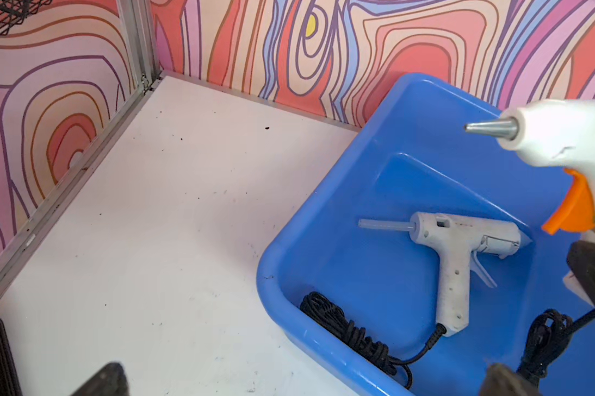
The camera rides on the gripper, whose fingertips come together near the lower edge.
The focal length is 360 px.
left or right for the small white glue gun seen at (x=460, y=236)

right

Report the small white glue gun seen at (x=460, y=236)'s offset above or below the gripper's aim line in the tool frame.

down: 18.9 cm

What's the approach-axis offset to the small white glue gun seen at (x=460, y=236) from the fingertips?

32.6 cm

